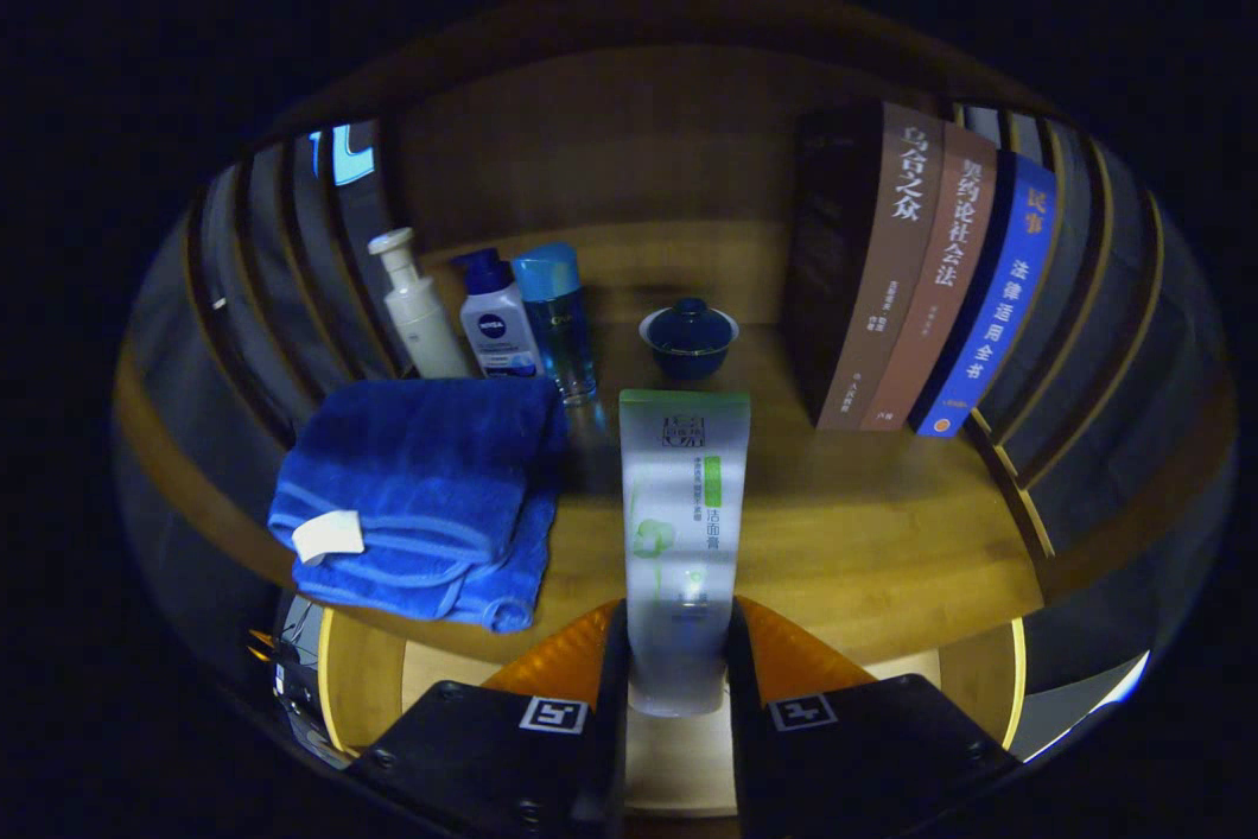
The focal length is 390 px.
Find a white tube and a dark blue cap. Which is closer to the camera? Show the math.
White tube: at (685, 428), depth ≈ 10.8 cm
Dark blue cap: at (489, 277), depth ≈ 22.9 cm
Comparison: 10.8 < 22.9
Answer: white tube
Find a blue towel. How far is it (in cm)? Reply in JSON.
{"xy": [426, 452], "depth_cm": 18.0}
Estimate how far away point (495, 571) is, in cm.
17.0
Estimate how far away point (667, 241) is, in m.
0.30
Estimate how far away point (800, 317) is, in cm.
29.8
